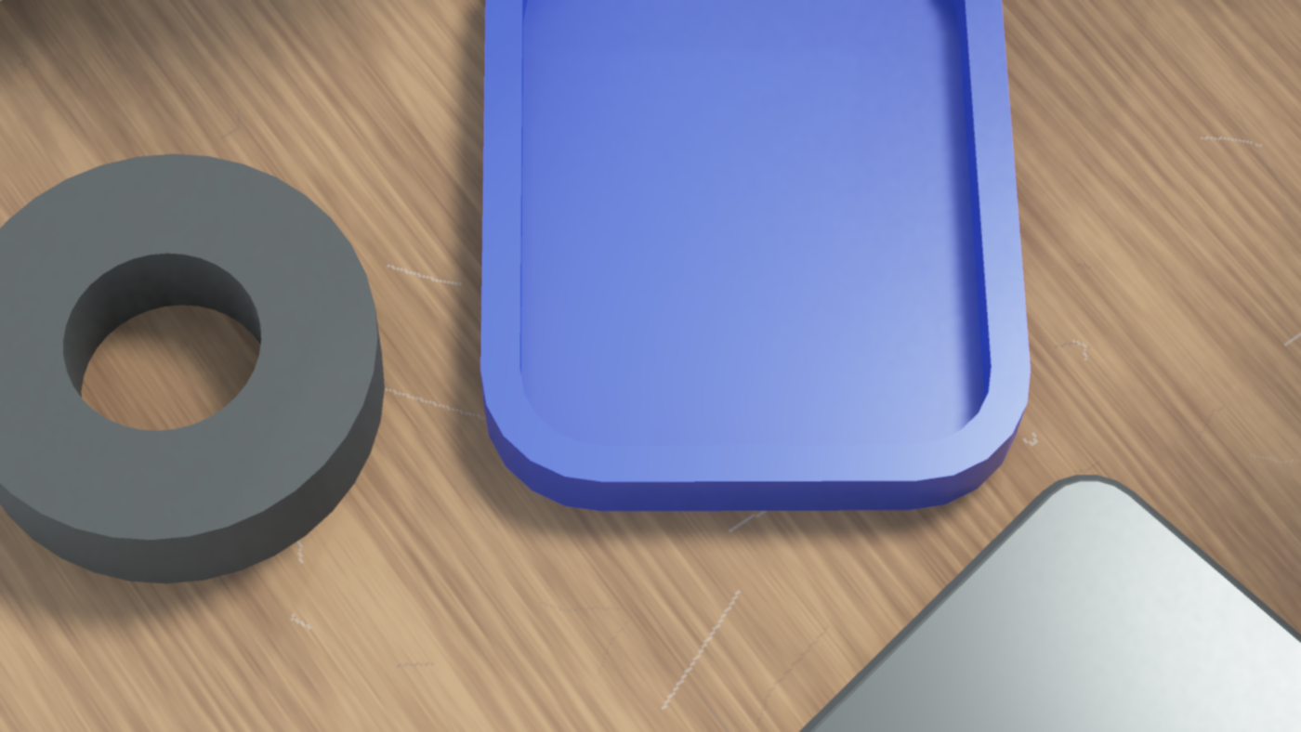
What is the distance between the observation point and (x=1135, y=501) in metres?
0.468

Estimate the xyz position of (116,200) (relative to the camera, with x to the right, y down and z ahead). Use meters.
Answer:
(-0.089, -0.028, 0.476)

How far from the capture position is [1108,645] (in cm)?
45.7

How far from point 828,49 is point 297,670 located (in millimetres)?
146

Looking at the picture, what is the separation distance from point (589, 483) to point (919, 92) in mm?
98

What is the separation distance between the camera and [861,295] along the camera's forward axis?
1.604ft

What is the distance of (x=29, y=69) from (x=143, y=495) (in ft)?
0.316

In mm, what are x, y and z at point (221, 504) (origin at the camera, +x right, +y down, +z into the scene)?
(-68, 22, 453)

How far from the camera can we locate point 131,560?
0.458 metres

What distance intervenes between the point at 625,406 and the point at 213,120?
0.092m

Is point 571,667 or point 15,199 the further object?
point 15,199

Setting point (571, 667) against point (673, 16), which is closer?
point (571, 667)

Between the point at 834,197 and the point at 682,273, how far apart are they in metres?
0.031

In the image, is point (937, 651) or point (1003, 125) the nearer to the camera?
point (937, 651)

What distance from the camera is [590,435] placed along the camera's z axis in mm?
477

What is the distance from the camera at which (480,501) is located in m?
0.474

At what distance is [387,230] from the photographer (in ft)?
1.627

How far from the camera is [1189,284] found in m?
0.495

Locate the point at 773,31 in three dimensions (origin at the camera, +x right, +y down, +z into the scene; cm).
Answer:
(2.2, -6.0, 51.1)

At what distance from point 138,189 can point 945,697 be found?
0.514ft

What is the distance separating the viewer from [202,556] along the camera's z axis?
45.9cm
